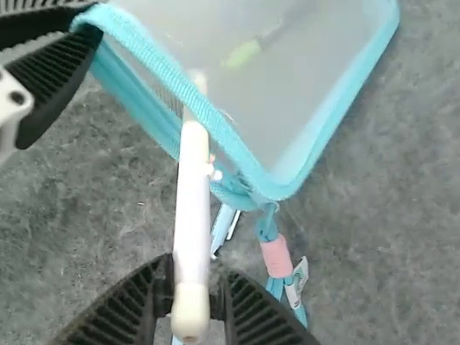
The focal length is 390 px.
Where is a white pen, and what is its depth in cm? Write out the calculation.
Location: (191, 199)
Edge pixels: (175, 226), (209, 227)
Size in pixels = √((209 − 175)² + (227 − 226)²) = 34 px
Actual size ≈ 1.3 cm
Distance from the camera = focal length × actual size ÷ size in pixels = 390 × 1.3 ÷ 34 = 14.9 cm
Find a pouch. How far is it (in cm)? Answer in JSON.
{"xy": [305, 78], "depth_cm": 24.5}
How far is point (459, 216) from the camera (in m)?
0.299
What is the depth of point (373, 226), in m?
0.290
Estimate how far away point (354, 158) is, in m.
0.290
